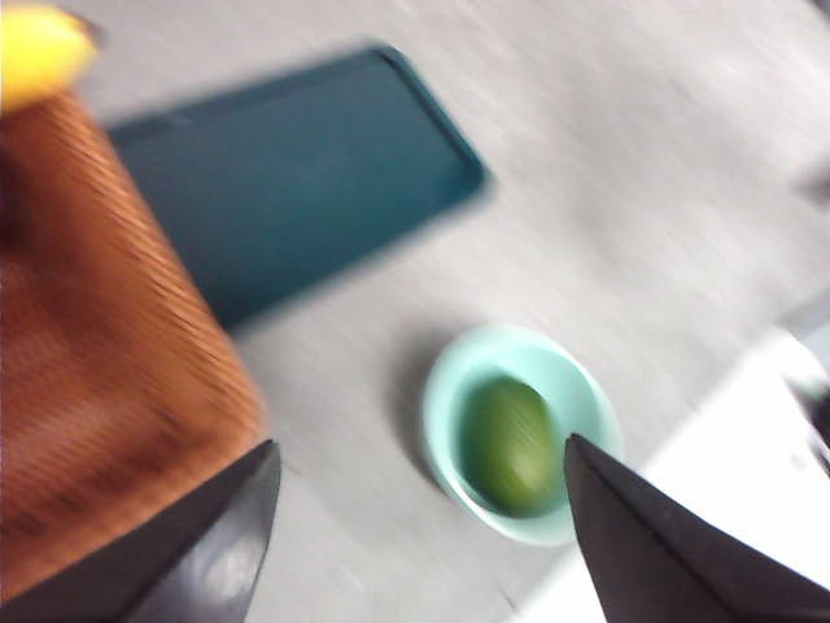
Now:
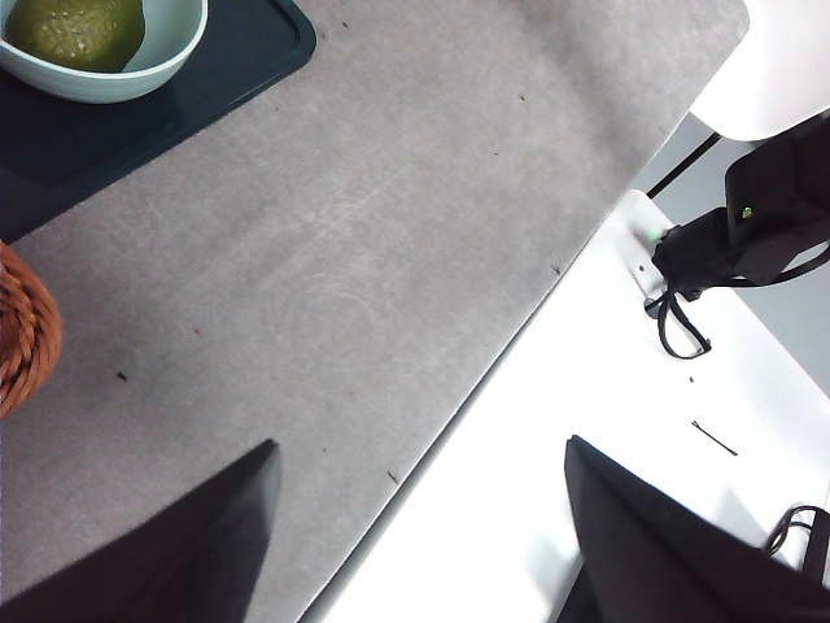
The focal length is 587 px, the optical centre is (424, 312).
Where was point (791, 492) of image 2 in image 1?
out of view
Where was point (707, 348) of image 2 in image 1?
out of view
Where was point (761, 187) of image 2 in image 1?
out of view
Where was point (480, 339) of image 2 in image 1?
hidden
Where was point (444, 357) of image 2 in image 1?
hidden
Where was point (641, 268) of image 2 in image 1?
[791, 421]
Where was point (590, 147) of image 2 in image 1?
[742, 289]
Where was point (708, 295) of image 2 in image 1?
out of view
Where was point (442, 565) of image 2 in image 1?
out of view
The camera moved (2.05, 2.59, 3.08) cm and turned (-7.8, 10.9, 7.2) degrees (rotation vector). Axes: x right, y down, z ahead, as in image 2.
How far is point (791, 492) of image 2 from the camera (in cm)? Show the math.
Match in image 1: out of view, so can't triangulate
Depth by eye ≈ 51.7 cm
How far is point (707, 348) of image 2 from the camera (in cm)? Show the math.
Match in image 1: out of view, so can't triangulate
Depth by eye ≈ 51.9 cm
